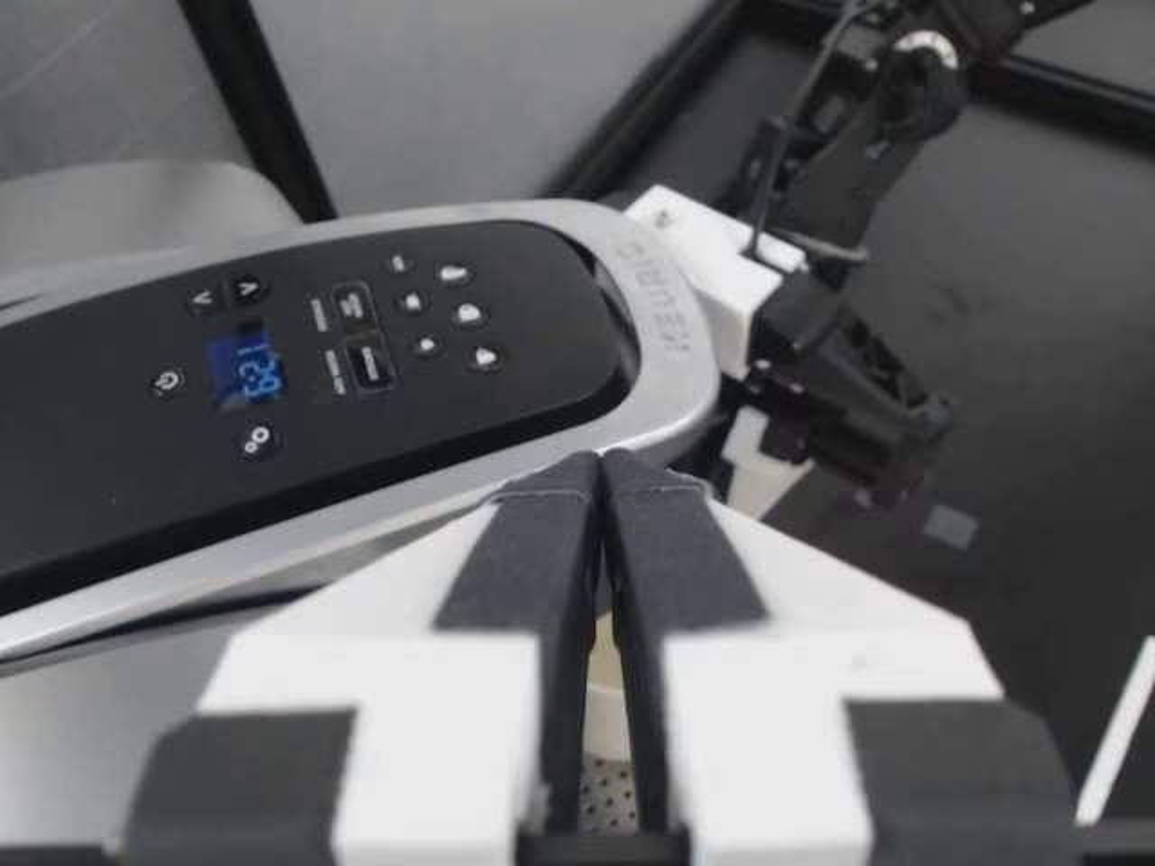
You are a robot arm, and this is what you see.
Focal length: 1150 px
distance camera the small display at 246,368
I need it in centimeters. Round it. 29 cm, roughly.
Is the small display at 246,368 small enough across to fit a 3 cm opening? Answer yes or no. yes
